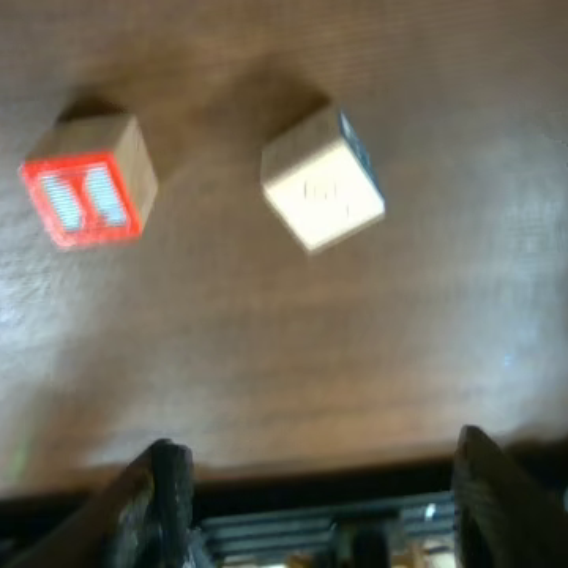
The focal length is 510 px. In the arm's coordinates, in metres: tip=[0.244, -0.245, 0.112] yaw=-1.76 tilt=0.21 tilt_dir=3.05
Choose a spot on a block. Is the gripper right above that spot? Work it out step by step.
Block: pixel (319, 180)
Spot straight below the gripper: (297, 221)
Error right in the image ≈ 0.006 m
Error up in the image ≈ 0.014 m
Image right, in the arm's axes = (cos(yaw), sin(yaw)) = (cos(-1.76), sin(-1.76)) = (-0.188, -0.982)
Image up, in the arm's axes = (-sin(yaw), cos(yaw)) = (0.982, -0.188)
Move = error right · image right + error up · image up = 0.006 · (-0.188, -0.982) + 0.014 · (0.982, -0.188) = (0.013, -0.009) m
New position = tip + move = (0.244, -0.245) + (0.013, -0.009) = (0.257, -0.254) m
Distance to move = √(0.013² + (-0.009)²) = 0.016 m
Lined up (within 0.02 m)? 0.016 < 0.02, so yes
